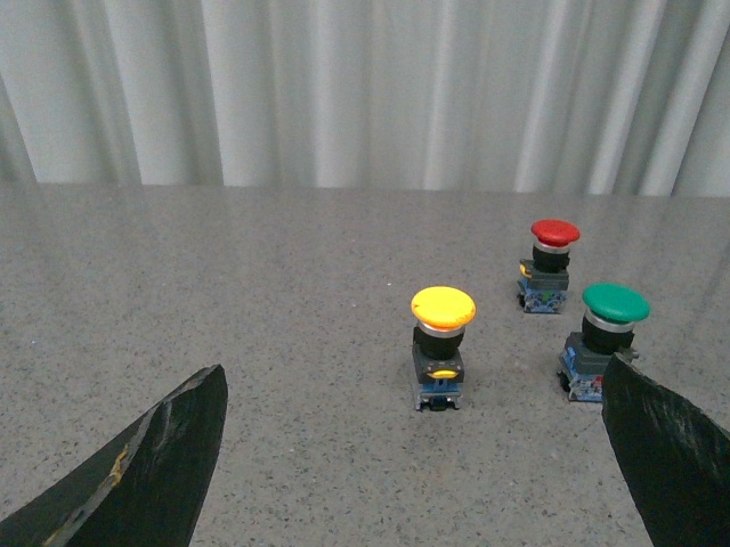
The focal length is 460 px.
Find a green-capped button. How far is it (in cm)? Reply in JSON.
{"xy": [614, 302], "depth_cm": 28.3}
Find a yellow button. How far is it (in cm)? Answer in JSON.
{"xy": [445, 308], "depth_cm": 27.0}
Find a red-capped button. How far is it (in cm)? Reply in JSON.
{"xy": [553, 233], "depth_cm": 36.3}
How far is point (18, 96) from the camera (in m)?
0.63
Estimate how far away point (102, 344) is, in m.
0.35
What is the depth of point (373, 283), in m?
0.44
